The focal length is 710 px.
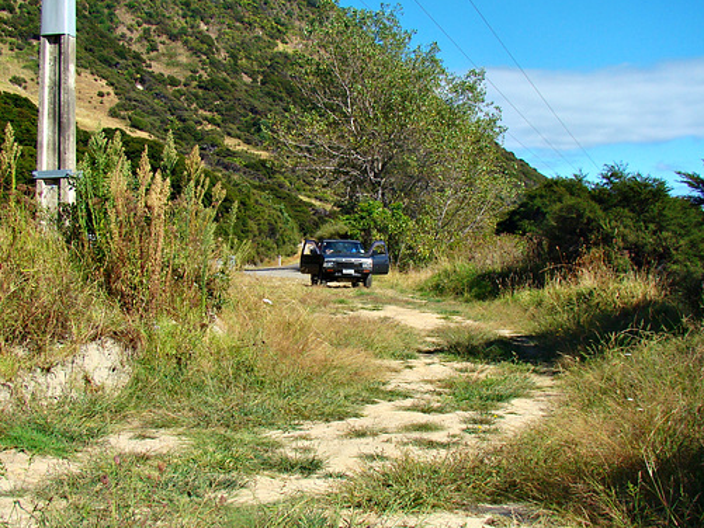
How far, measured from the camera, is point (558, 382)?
664 cm

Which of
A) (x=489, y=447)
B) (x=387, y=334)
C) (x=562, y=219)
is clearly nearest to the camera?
(x=489, y=447)

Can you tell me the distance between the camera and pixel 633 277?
440 inches

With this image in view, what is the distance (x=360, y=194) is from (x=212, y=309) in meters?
21.7

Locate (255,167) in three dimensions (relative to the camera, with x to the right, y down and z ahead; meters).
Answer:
(-7.07, -7.02, 52.15)

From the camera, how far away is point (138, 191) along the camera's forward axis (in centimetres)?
615

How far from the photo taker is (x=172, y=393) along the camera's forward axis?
205 inches

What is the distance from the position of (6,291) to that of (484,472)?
136 inches

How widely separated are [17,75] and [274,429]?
4692cm

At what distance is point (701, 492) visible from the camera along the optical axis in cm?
332

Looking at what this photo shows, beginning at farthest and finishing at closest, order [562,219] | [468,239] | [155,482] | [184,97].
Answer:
[184,97] → [468,239] → [562,219] → [155,482]

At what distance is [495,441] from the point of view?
4.49 m

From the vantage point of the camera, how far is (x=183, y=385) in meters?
5.32

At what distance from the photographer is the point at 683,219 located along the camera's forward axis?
12.3 m

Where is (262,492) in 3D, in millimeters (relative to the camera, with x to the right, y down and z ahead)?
(-436, 1107, 3448)

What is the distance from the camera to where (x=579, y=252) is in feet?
44.2

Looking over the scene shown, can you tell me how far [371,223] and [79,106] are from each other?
33440 mm

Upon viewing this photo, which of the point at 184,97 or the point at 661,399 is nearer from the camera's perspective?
the point at 661,399

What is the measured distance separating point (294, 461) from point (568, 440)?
1557mm

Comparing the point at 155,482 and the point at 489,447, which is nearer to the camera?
the point at 155,482

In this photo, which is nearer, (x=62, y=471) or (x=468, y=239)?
(x=62, y=471)

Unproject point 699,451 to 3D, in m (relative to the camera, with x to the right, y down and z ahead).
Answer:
(1.85, 1.00, 3.81)

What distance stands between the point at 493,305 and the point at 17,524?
453 inches
